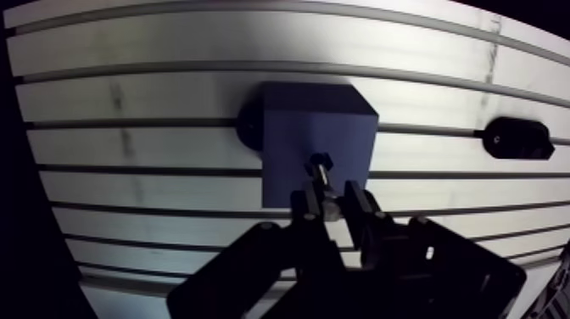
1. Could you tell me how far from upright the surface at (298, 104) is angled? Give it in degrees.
1
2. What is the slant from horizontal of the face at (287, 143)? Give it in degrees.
1
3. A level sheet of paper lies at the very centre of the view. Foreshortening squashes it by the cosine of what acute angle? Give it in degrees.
29
